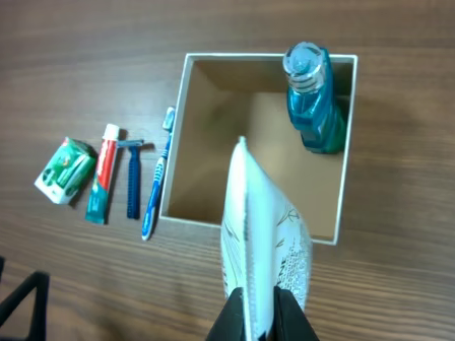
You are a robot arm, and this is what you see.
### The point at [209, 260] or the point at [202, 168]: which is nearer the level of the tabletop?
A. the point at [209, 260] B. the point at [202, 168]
A. the point at [209, 260]

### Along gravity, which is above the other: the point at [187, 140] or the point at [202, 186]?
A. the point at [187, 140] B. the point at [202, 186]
A. the point at [187, 140]

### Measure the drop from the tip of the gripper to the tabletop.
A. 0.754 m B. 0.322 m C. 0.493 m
B. 0.322 m

